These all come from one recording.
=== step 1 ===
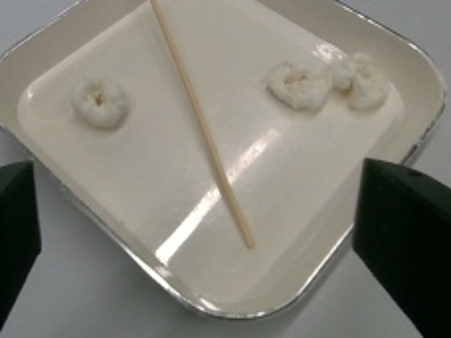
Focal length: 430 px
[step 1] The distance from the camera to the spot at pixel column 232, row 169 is 7.0 in.
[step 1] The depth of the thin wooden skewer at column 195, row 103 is 7.4 in.
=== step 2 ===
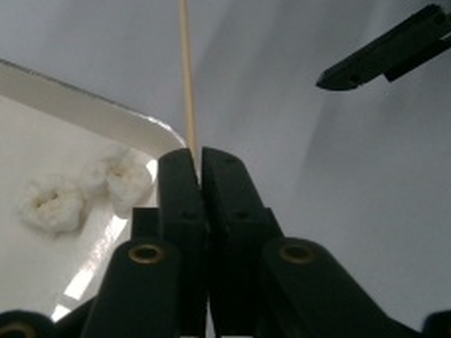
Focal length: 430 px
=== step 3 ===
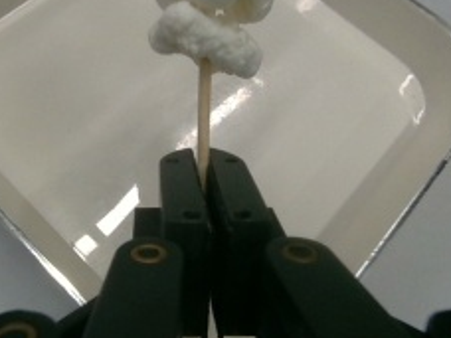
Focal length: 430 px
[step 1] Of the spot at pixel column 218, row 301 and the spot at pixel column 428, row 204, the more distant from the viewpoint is the spot at pixel column 218, row 301.
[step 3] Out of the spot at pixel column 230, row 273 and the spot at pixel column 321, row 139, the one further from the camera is the spot at pixel column 321, row 139.
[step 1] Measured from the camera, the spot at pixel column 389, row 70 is 8.2 in away.
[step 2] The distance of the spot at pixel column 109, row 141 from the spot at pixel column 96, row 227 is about 1.5 in.
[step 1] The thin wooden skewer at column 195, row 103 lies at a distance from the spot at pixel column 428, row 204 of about 4.8 in.
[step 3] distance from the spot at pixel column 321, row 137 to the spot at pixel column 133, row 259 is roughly 4.0 in
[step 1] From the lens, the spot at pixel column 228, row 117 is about 7.4 in away.
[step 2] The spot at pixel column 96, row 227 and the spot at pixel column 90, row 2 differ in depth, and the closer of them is the spot at pixel column 96, row 227.
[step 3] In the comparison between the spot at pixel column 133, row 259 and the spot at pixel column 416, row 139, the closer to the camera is the spot at pixel column 133, row 259.
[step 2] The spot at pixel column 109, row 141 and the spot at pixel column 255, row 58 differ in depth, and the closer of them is the spot at pixel column 109, row 141.
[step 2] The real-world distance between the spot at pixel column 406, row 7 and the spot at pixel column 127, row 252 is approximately 8.3 in.
